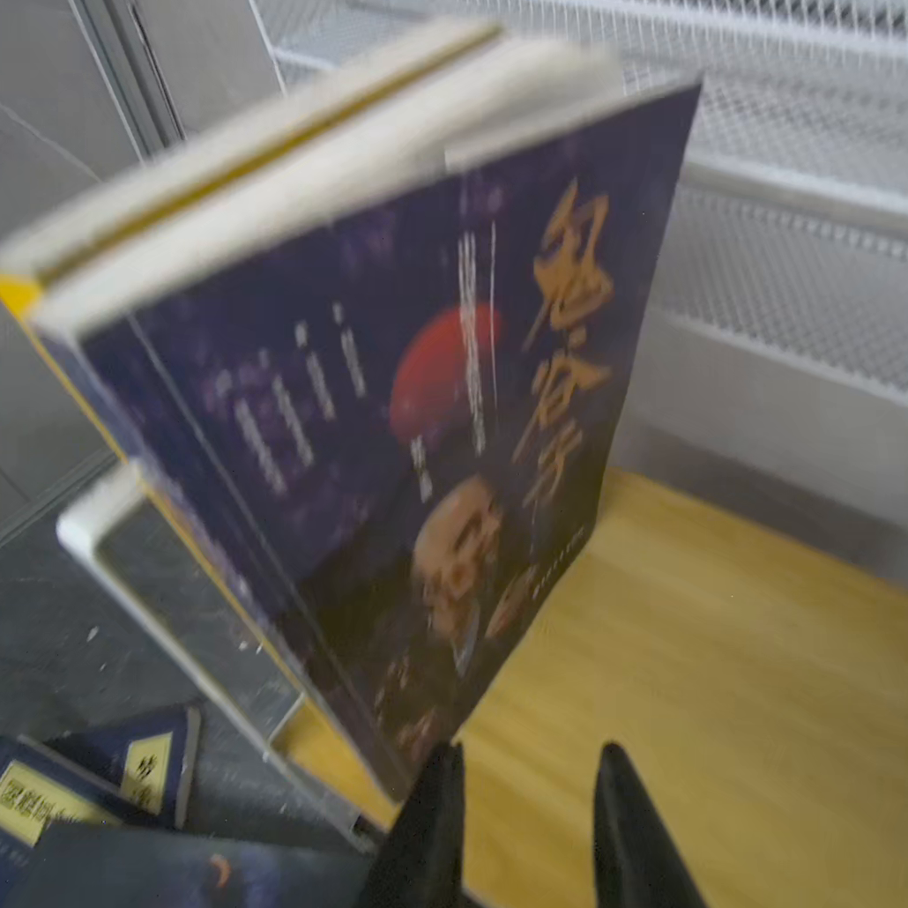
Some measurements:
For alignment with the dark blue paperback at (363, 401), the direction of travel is left.
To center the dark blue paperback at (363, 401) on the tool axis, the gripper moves 36 millimeters to the left and 31 millimeters up.
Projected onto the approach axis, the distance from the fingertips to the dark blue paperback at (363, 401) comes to 64 millimeters.
